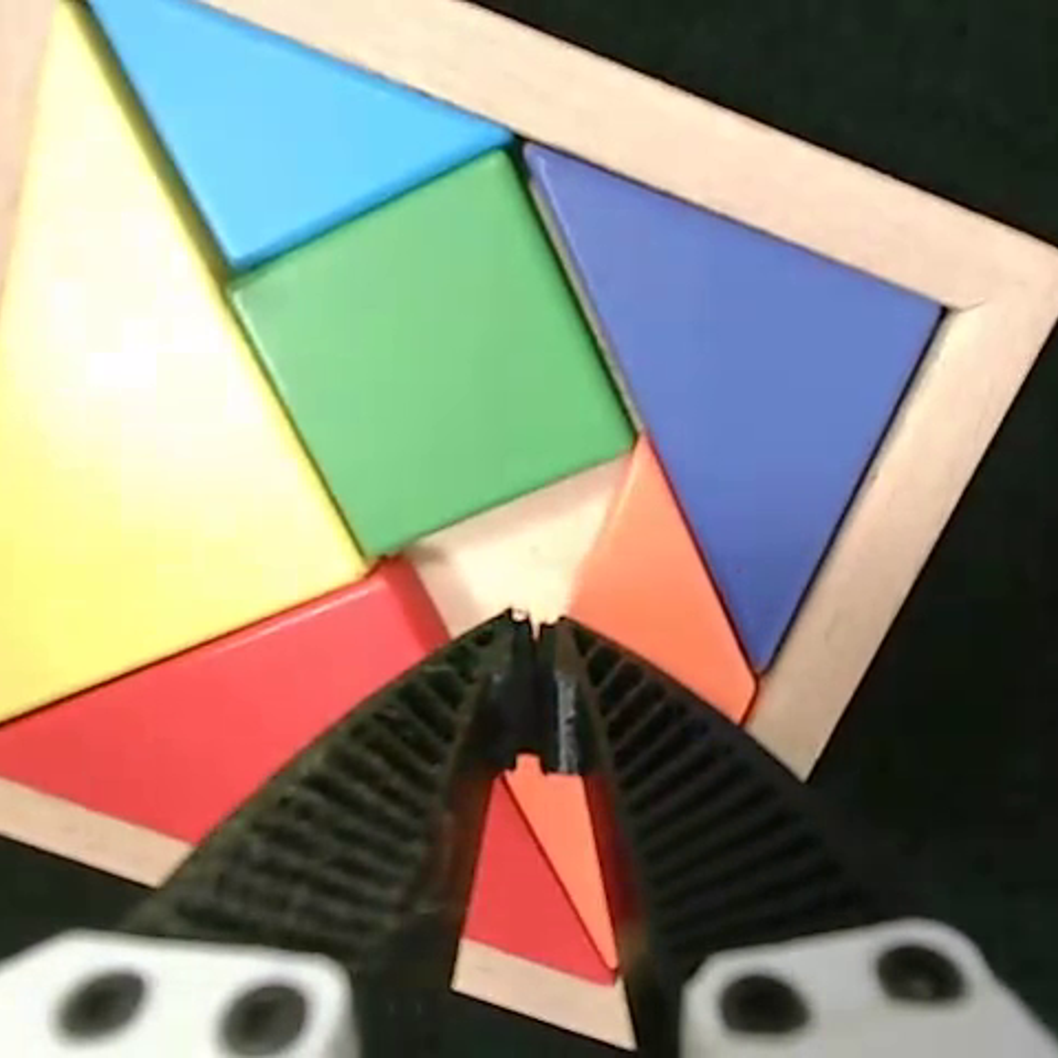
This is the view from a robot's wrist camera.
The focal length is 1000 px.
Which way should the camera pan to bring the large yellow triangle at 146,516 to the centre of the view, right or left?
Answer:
left
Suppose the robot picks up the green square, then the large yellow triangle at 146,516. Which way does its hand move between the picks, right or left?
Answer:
left
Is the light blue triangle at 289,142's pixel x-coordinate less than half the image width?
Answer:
yes
